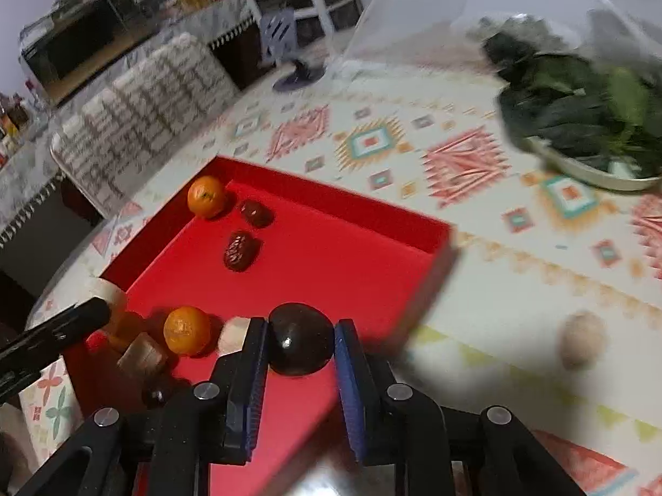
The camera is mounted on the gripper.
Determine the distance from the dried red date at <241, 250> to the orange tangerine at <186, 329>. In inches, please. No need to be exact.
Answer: about 3 inches
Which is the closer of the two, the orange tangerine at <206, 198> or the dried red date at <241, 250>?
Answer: the dried red date
